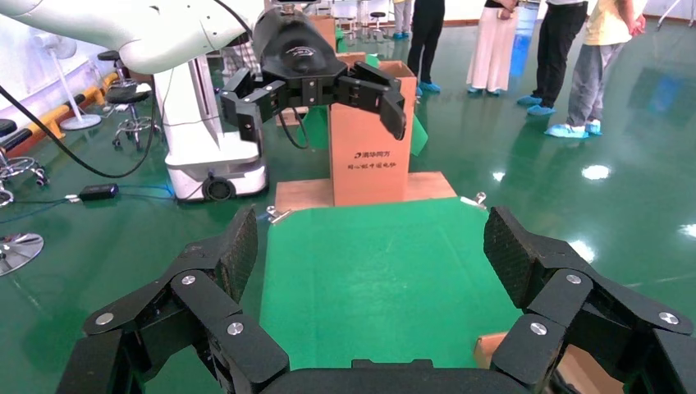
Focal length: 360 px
<question>From the camera, how far is the surface at (619, 185) in metres? Tell me briefly.</question>
<answer>The surface at (619, 185) has a depth from the camera of 2.43m.</answer>
<question>What is the direct line distance between the surface at (92, 126) and the tall cardboard carton @ (369, 139) in metres? Tell me briefly.</question>
<answer>The real-world distance between the surface at (92, 126) and the tall cardboard carton @ (369, 139) is approximately 3.23m.</answer>
<question>Depth of the surface at (121, 196) minus depth of the surface at (659, 270) in metres? Tell me briefly.</question>
<answer>Measured from the camera, the surface at (121, 196) sits behind the surface at (659, 270) by 0.78m.</answer>
